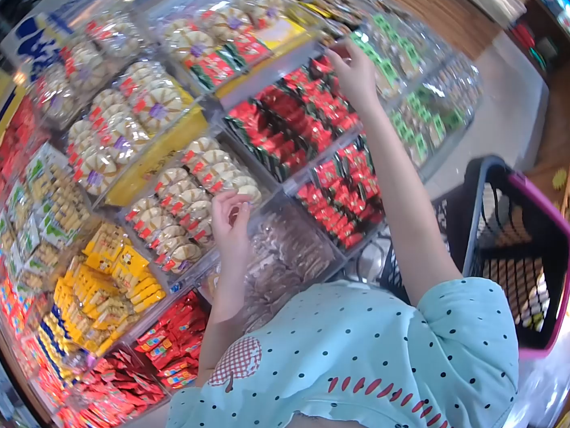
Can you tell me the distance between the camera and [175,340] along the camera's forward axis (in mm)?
554

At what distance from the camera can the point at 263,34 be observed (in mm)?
439

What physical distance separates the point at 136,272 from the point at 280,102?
45.2cm

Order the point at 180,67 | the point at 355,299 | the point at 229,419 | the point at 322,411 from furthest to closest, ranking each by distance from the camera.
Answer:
the point at 180,67 > the point at 355,299 > the point at 229,419 > the point at 322,411

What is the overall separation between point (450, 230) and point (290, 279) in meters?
0.37

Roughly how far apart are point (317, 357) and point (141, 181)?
1.536 ft

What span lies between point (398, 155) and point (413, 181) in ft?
0.14

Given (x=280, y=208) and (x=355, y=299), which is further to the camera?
(x=280, y=208)

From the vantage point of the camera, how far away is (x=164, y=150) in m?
0.44

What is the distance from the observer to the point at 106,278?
0.41 metres

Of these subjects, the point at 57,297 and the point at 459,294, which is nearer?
the point at 459,294

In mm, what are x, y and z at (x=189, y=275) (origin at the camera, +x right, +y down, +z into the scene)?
(-239, 154, 584)

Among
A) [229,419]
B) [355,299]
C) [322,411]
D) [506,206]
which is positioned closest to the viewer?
[322,411]

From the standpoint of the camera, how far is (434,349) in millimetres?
152

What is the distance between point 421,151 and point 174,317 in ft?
2.67

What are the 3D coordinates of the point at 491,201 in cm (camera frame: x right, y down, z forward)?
(52.1, -3.1, 46.6)

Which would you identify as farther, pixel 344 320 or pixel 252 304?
pixel 252 304

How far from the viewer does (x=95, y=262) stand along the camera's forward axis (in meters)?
0.39

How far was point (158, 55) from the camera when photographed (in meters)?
0.40

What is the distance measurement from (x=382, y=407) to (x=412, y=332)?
0.07m

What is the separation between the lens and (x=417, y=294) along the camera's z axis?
0.25 metres

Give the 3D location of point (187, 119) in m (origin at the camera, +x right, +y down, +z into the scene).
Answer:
(-0.189, -0.184, 0.436)

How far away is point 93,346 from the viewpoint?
391 mm
